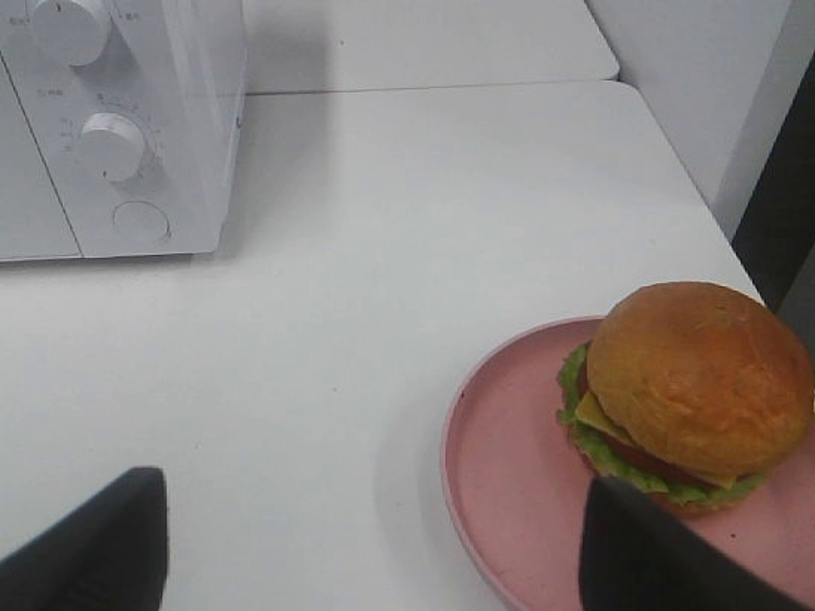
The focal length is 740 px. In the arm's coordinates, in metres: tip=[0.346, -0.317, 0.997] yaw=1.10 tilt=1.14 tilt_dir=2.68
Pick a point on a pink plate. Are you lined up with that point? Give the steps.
Pink plate: at (516, 477)
Spot straight below the gripper: below the image
Offset right in the image: about 0.077 m
Offset up in the image: about 0.162 m
Image right, in the arm's axes = (cos(yaw), sin(yaw)) = (cos(1.10), sin(1.10)) = (0.454, 0.891)
Image up, in the arm's axes = (-sin(yaw), cos(yaw)) = (-0.891, 0.454)
Move = offset right * image right + offset up * image up = 0.077 * (0.454, 0.891) + 0.162 * (-0.891, 0.454) = (-0.109, 0.142) m
New position = tip + move = (0.346, -0.317) + (-0.109, 0.142) = (0.237, -0.175) m
Length of the move = sqrt((-0.109)^2 + 0.142^2) = 0.179 m
Lined up (within 0.02 m)? 0.179 >= 0.02, so no
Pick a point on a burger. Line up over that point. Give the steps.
Burger: at (695, 380)
Spot straight below the gripper: below the image
Offset right in the image: about 0.143 m
Offset up in the image: about 0.156 m
Image right, in the arm's axes = (cos(yaw), sin(yaw)) = (cos(1.10), sin(1.10)) = (0.454, 0.891)
Image up, in the arm's axes = (-sin(yaw), cos(yaw)) = (-0.891, 0.454)
Move = offset right * image right + offset up * image up = 0.143 * (0.454, 0.891) + 0.156 * (-0.891, 0.454) = (-0.074, 0.198) m
New position = tip + move = (0.346, -0.317) + (-0.074, 0.198) = (0.272, -0.119) m
Length of the move = sqrt((-0.074)^2 + 0.198^2) = 0.211 m
Already lined up (within 0.02 m)? 0.211 >= 0.02, so no
